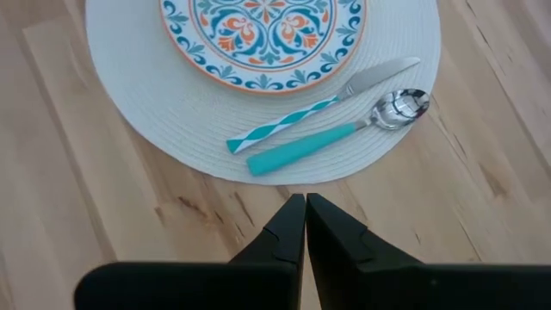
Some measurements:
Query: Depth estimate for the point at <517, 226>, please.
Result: 28.9 cm
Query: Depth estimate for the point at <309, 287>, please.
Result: 25.5 cm
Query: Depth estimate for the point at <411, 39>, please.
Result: 30.5 cm
